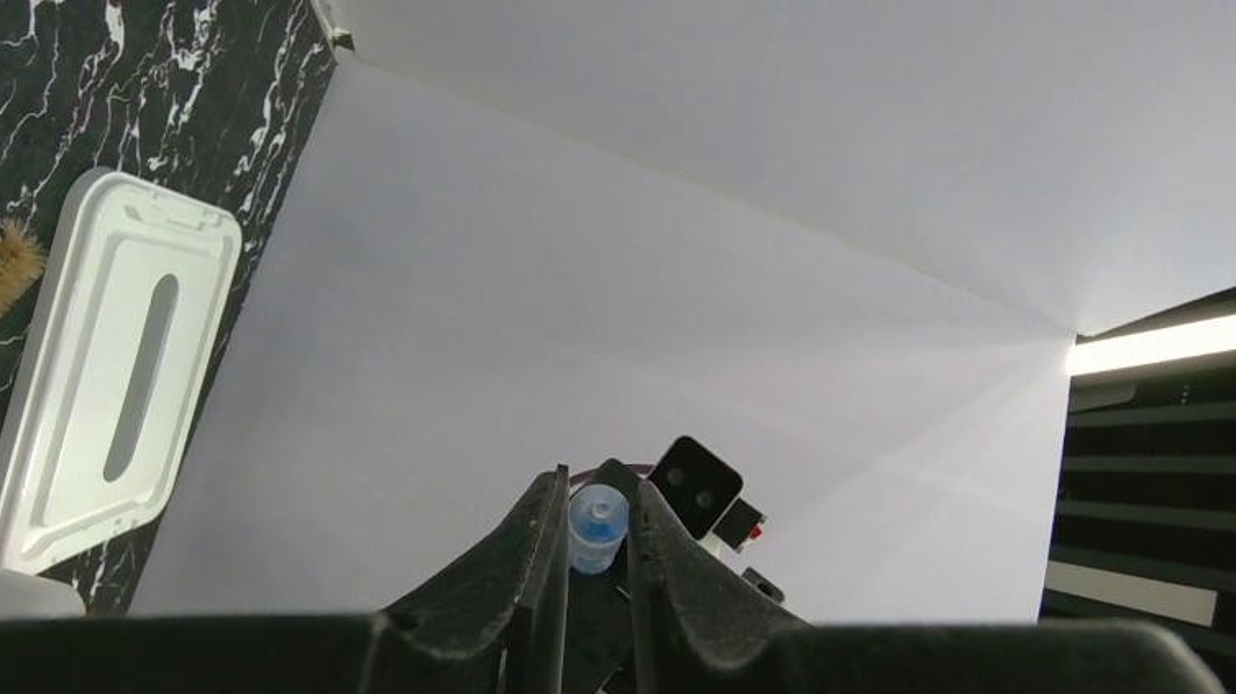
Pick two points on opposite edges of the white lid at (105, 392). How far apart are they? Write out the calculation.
Actual size ~ 28.7 cm
Endpoints: (58, 561), (162, 190)
Apparent size = sqrt((162 - 58)**2 + (561 - 190)**2) = 385 px
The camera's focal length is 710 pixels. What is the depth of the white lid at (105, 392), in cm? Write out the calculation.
Distance from the camera = focal length * actual size / apparent size = 710 * 28.7 / 385 = 52.9 cm
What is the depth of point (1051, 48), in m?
0.526
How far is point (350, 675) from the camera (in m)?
0.033
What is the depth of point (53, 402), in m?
0.463
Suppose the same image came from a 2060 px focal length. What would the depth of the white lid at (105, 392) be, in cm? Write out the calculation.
Distance from the camera = focal length * actual size / apparent size = 2060 * 28.7 / 385 = 153.6 cm
